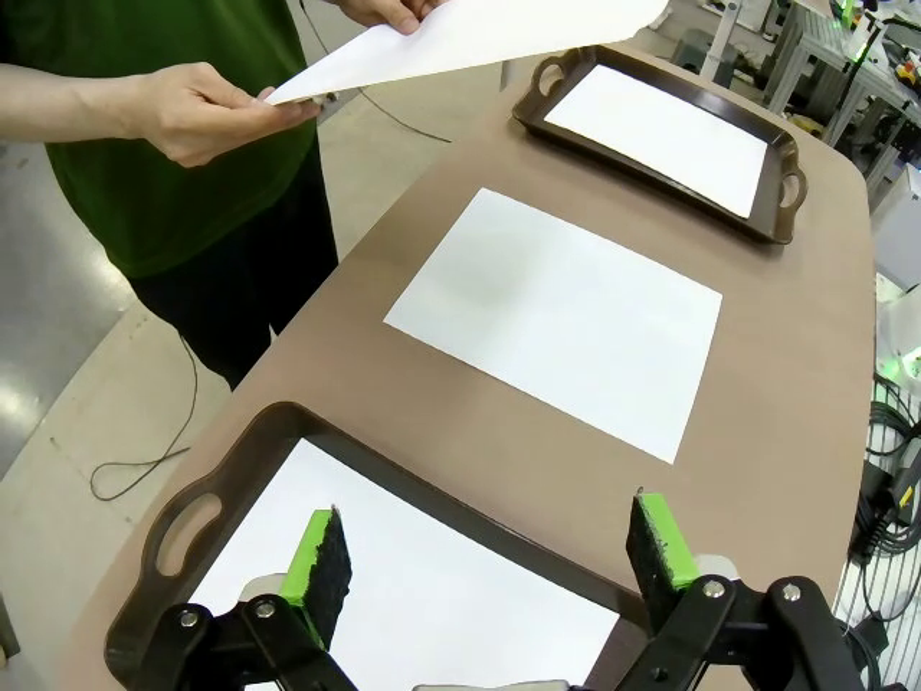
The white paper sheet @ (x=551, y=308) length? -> The maximum extent of the white paper sheet @ (x=551, y=308) is roughly 0.295 m.
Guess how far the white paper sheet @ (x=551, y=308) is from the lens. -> Looking through the camera, the white paper sheet @ (x=551, y=308) is about 0.501 m away.
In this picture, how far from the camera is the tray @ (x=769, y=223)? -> From the viewpoint of this photo, the tray @ (x=769, y=223) is 0.578 m away.
